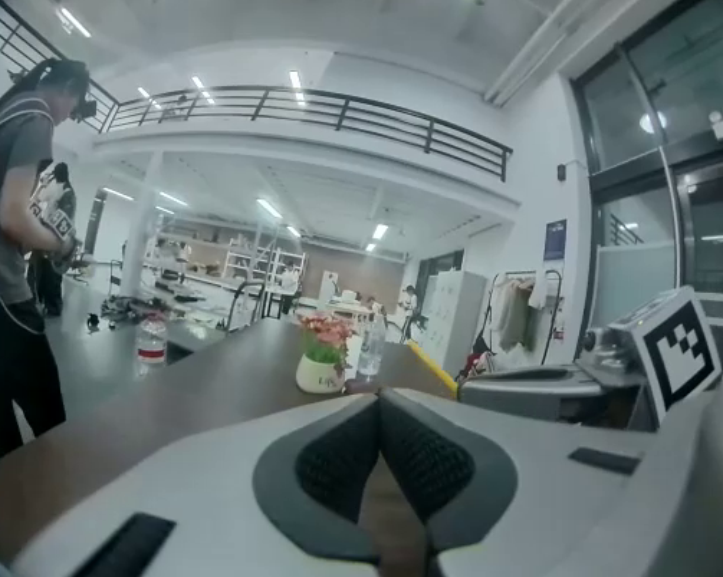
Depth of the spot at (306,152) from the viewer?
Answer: 2.42 meters
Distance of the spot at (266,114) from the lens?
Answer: 2.56 meters
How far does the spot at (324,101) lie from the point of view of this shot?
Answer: 2.60 meters
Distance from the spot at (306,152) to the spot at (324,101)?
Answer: 1.09 meters
